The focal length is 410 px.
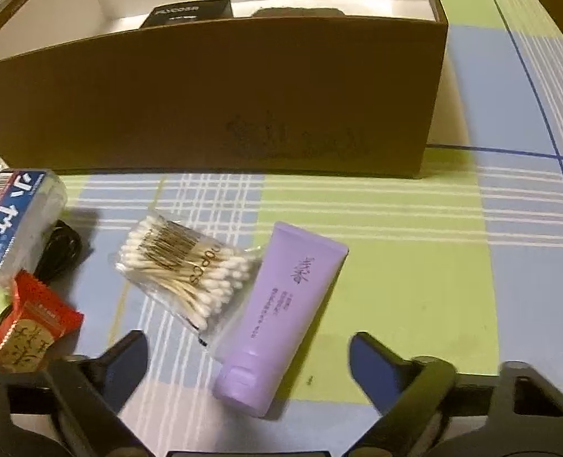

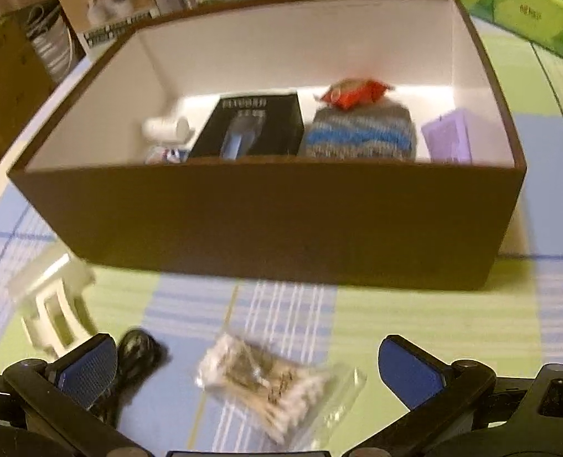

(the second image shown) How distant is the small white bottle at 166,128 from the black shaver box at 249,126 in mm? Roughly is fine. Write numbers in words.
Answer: One hundred seventeen millimetres.
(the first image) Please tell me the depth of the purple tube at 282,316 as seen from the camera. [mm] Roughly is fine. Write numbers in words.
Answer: Two hundred two millimetres.
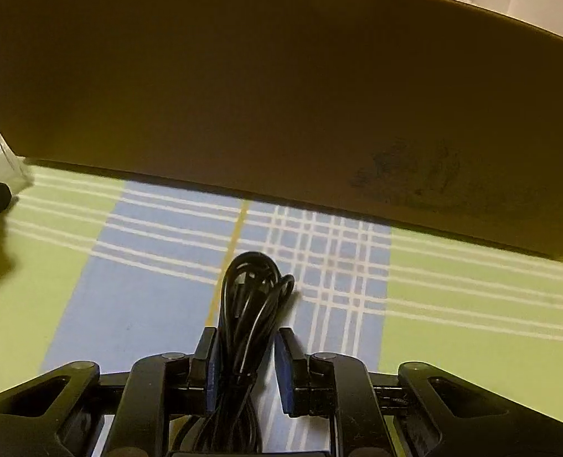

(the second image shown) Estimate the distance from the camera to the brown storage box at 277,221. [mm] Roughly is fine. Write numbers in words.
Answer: Two hundred forty-two millimetres.
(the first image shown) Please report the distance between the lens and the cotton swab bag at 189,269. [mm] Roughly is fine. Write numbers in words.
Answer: Two hundred twenty-one millimetres.
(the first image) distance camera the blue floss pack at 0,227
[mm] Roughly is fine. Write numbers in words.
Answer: Two hundred eleven millimetres.
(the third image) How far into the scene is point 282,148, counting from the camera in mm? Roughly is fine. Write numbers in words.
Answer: One hundred seventy-four millimetres.
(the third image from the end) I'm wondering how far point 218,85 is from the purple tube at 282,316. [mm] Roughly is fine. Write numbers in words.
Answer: One hundred twenty-seven millimetres.
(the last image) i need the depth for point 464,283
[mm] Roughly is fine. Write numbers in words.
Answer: One hundred eighty-six millimetres.
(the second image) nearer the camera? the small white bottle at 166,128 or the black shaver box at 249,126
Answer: The black shaver box.
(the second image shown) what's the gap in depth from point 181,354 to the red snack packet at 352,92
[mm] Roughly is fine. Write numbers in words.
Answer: Ninety-two millimetres.
